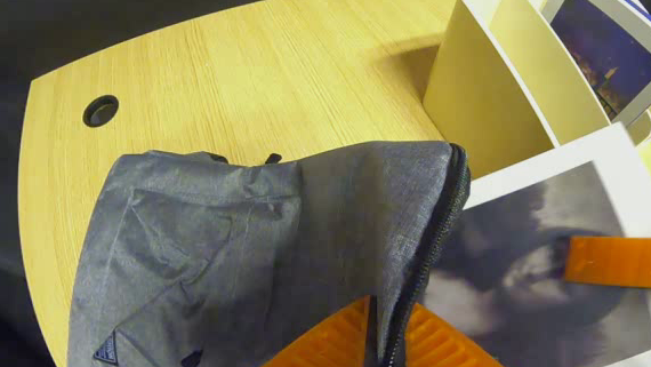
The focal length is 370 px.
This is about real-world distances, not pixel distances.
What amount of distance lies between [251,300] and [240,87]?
30.1 centimetres

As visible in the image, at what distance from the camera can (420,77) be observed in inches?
18.11

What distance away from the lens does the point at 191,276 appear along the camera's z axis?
28.6 cm

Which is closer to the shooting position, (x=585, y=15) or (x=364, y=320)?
(x=364, y=320)

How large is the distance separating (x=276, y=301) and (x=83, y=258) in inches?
7.82

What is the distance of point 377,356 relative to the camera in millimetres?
104

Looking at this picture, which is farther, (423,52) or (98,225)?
(423,52)

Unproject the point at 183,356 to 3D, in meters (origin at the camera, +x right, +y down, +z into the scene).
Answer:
(-0.120, 0.160, 0.252)

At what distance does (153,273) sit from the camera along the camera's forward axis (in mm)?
284

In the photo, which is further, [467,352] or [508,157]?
[508,157]

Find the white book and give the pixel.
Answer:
(554, 274)

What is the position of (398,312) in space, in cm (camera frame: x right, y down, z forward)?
(2.4, 5.2, 12.1)

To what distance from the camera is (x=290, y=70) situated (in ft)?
1.513

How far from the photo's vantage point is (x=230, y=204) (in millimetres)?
312

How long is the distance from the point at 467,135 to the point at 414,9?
31.3 cm

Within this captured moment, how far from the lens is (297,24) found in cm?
50.3

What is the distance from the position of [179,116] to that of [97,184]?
0.143 metres

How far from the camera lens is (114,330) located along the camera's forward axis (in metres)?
0.255
